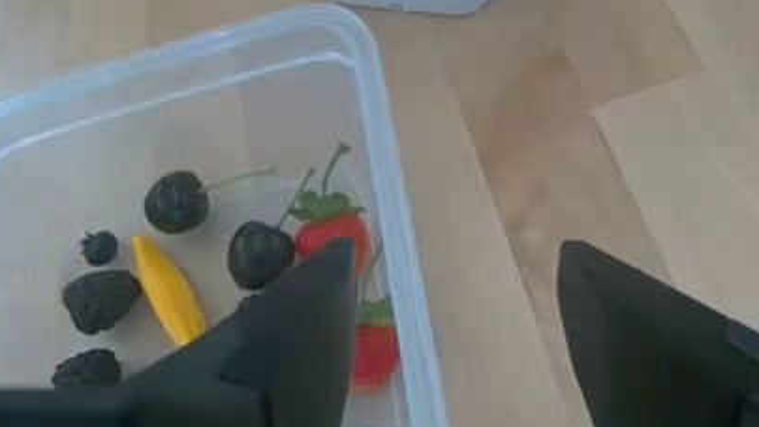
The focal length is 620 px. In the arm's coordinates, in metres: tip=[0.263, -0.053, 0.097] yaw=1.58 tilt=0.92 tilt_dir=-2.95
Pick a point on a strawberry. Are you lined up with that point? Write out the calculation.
Strawberry: at (376, 345)
Where the gripper would land if lowered straight down: (508, 408)
Error right in the picture: about -0.039 m
Error up in the picture: about 0.017 m
Picture right, in the arm's axes = (cos(yaw), sin(yaw)) = (cos(1.58), sin(1.58)) = (-0.009, 1.000)
Picture up, in the arm's axes = (-sin(yaw), cos(yaw)) = (-1.000, -0.009)
Move = error right * picture right + error up * picture up = -0.039 * (-0.009, 1.000) + 0.017 * (-1.000, -0.009) = (-0.017, -0.039) m
New position = tip + move = (0.263, -0.053) + (-0.017, -0.039) = (0.246, -0.092) m
Distance to move = sqrt((-0.017)^2 + (-0.039)^2) = 0.043 m
Lined up (within 0.02 m)? 0.043 >= 0.02, so no
